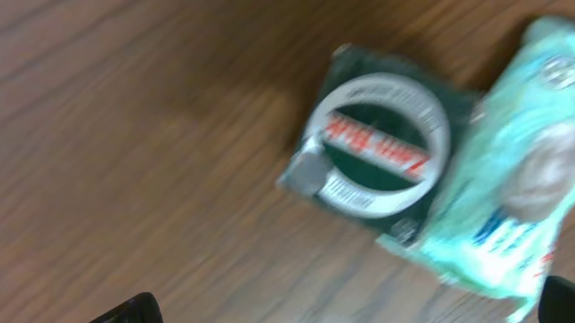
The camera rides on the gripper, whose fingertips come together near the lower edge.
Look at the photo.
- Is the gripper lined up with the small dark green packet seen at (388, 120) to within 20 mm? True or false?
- false
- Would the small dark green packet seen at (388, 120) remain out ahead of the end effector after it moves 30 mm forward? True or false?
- true
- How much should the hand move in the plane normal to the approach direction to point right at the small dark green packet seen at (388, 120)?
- 18 mm to the right; 33 mm up
